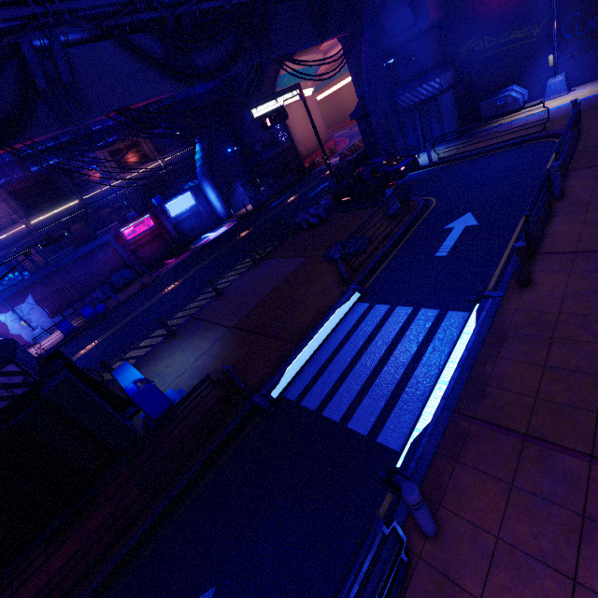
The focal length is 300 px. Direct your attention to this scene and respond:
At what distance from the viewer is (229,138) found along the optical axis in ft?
111

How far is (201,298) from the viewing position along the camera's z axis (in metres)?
16.5

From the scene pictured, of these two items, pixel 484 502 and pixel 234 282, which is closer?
pixel 484 502

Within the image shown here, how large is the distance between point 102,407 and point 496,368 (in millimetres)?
9001

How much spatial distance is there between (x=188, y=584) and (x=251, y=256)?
1306 centimetres

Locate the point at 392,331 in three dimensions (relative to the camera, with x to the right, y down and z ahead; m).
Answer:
(2.43, 0.83, 7.73)

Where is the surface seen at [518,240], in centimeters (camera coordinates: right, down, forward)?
(621, -166, 848)

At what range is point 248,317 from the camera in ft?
38.2

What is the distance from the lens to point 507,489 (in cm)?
402

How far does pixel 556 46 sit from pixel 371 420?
2252cm

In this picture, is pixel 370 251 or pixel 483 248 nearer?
pixel 483 248

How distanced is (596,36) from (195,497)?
87.1 feet

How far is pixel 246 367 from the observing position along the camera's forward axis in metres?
8.95

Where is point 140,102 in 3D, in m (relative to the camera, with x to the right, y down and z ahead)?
(-6.22, -7.72, 11.73)

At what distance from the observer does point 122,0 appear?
7.84 meters

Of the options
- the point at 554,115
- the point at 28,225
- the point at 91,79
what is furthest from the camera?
the point at 28,225

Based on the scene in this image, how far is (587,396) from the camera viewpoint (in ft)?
14.7

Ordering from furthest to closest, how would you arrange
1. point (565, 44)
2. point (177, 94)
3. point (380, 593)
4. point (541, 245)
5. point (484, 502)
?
1. point (177, 94)
2. point (565, 44)
3. point (541, 245)
4. point (484, 502)
5. point (380, 593)

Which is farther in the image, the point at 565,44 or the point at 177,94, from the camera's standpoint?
the point at 177,94

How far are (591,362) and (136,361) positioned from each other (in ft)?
47.1

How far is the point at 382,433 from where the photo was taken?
222 inches

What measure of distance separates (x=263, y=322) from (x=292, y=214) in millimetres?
14328

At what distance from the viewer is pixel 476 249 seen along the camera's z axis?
899 centimetres
